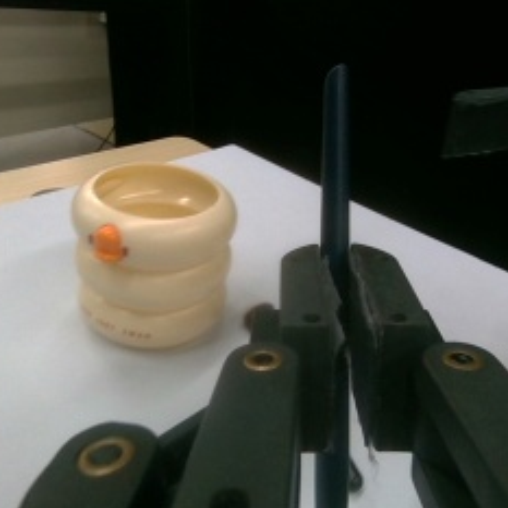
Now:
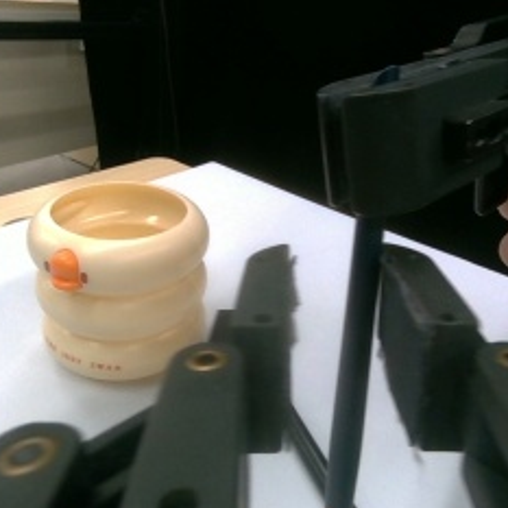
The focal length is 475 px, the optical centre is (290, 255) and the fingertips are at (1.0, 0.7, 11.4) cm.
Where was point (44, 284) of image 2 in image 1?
[84, 255]
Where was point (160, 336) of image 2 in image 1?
[187, 310]
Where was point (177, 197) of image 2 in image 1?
[208, 181]
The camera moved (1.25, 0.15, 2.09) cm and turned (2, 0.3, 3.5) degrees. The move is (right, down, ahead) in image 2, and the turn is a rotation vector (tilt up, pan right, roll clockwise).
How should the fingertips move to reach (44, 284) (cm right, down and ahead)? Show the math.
Same point in image 1: (84, 255)
Lens distortion: small
Corrected for the turn = (84, 255) rotated by (-2, -0.3, -3.5) degrees = (82, 284)
Disparity in x = 82 − 44 = 38 px
Pixels from centre = 82 − 290 = -208 px
Depth = (focal length × move right − pixels from centre × move ahead) / disparity = (475 × 1.25 − (-208) × 2.09) / 38 = (593.75 − (-434.72)) / 38 = 1028.47 / 38 = 27.1 cm
Right of the camera = (x − centre x) × depth / focal length = (44 − 290) × 27.1 / 475 = -14.0 cm
Down from the camera = (y − centre y) × depth / focal length = (284 − 255) × 27.1 / 475 = 1.7 cm
From the fingertips = (right, down, depth) − fingertips = (-14.0, 1.7, 27.1) − (1.0, 0.7, 11.4) = (-15.0, 1.0, 15.7) cm
Between the fingers? no
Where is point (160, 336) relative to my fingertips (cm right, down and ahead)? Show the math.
Same point in image 1: (187, 310)
Lens distortion: small
Corrected for the turn = (187, 310) rotated by (-2, -0.3, -3.5) degrees = (188, 333)
Disparity in x = 188 − 160 = 28 px
Pixels from centre = 188 − 290 = -102 px
Depth = (focal length × move right − pixels from centre × move ahead) / disparity = (475 × 1.25 − (-102) × 2.09) / 28 = (593.75 − (-213.18)) / 28 = 806.93 / 28 = 28.8 cm
Right of the camera = (x − centre x) × depth / focal length = (160 − 290) × 28.8 / 475 = -7.9 cm
Down from the camera = (y − centre y) × depth / focal length = (336 − 255) × 28.8 / 475 = 4.9 cm
From the fingertips = (right, down, depth) − fingertips = (-7.9, 4.9, 28.8) − (1.0, 0.7, 11.4) = (-8.9, 4.2, 17.4) cm
Between the fingers? no
